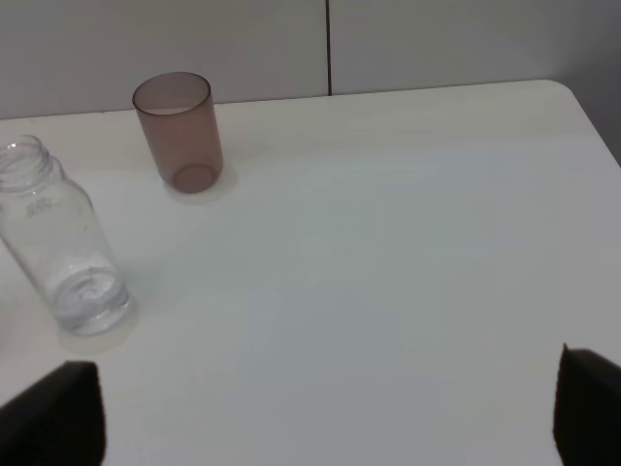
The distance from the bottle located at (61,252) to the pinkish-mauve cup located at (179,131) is 17.6 cm.
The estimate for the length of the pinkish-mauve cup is 11.6 cm.
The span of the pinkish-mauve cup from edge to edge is 6.6 cm.
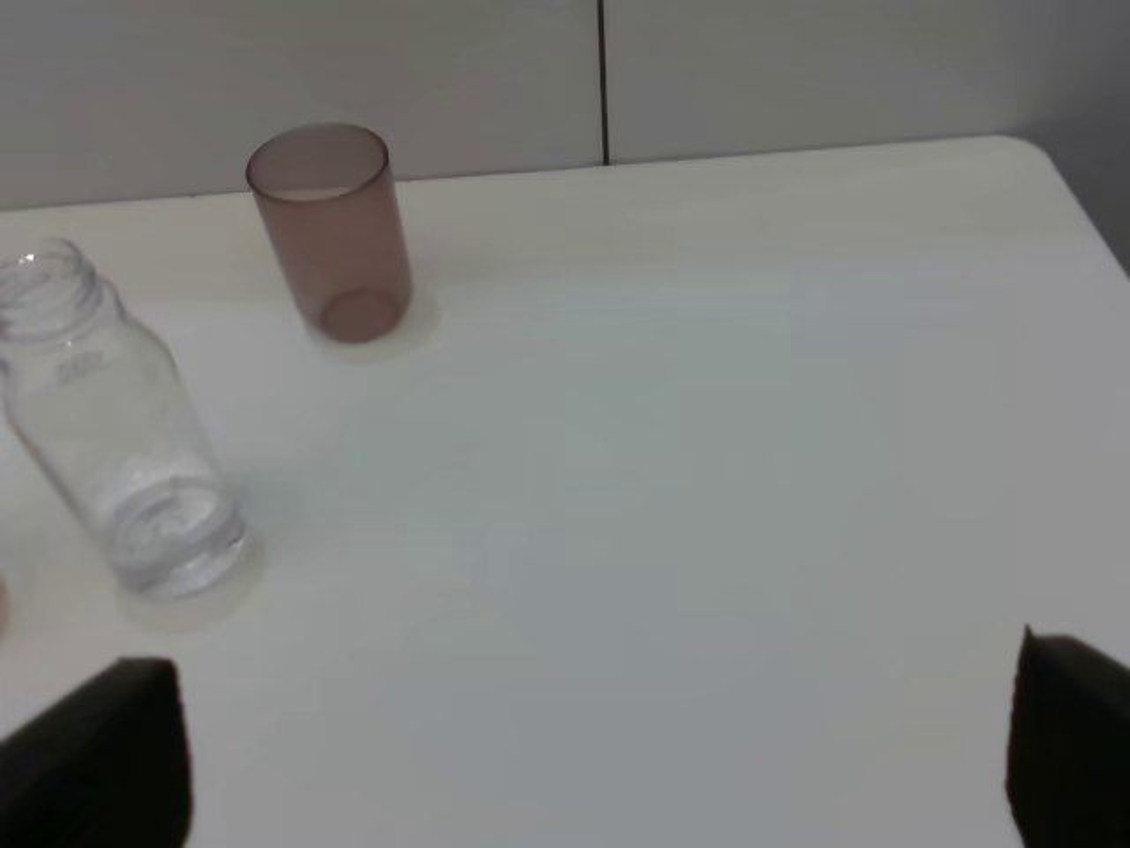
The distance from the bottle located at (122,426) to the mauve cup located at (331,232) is 17.3 cm.
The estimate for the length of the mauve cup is 11.5 cm.
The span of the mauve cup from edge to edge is 6.6 cm.
